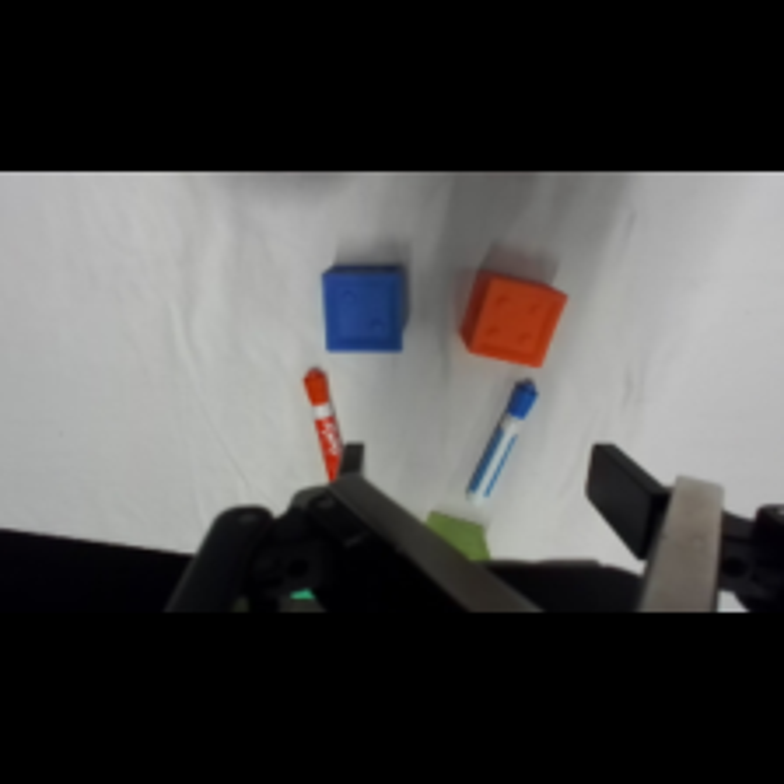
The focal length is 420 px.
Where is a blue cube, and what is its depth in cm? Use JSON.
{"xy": [365, 309], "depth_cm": 28.8}
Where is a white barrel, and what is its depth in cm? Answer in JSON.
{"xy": [502, 442], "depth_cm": 37.5}
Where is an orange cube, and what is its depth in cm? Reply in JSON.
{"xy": [512, 320], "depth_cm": 28.7}
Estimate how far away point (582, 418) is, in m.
0.380
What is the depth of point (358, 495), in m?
0.103
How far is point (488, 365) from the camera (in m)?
0.362
